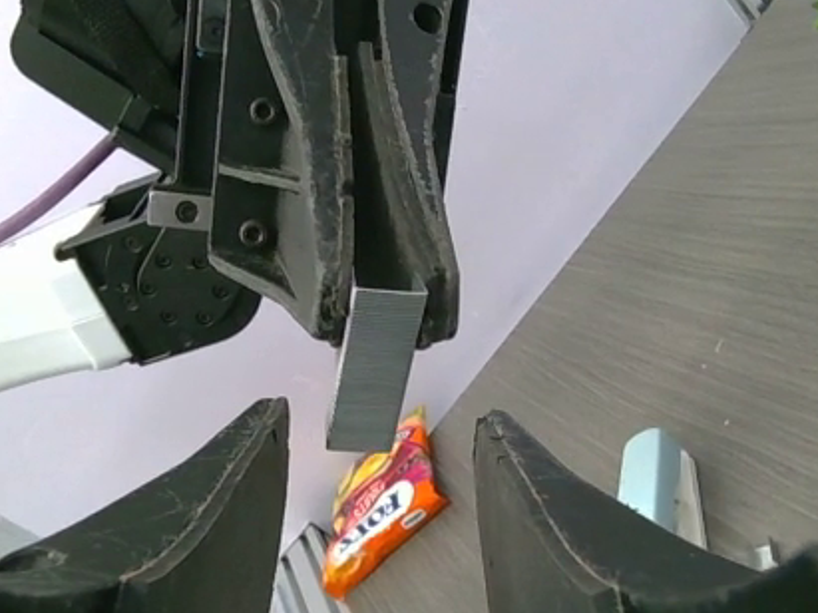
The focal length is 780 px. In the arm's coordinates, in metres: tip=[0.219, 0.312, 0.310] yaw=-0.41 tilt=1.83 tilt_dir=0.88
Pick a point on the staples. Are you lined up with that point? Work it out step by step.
Staples: at (377, 367)
Where the gripper would land if lowered vertically: (378, 423)
Gap right in the image: about 0.011 m
Gap up in the image: about -0.004 m
Image right, in the arm's axes = (cos(yaw), sin(yaw)) = (cos(-0.41), sin(-0.41)) = (0.917, -0.399)
Image up, in the arm's axes = (-sin(yaw), cos(yaw)) = (0.399, 0.917)
Move = gap right * image right + gap up * image up = 0.011 * (0.917, -0.399) + (-0.004) * (0.399, 0.917) = (0.008, -0.008) m
Goal = tip + move = (0.219, 0.312) + (0.008, -0.008) = (0.227, 0.304) m
Distance to move = sqrt(0.008^2 + (-0.008)^2) = 0.011 m
Lined up (within 0.02 m)? 0.011 < 0.02, so yes
